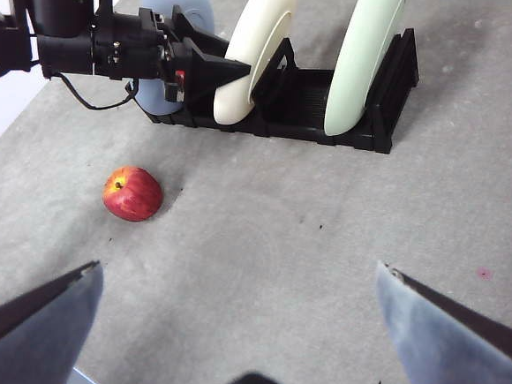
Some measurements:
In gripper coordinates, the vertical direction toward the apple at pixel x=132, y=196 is down.
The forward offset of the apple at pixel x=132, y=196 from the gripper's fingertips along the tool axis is 35cm.
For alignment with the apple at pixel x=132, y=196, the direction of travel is left.
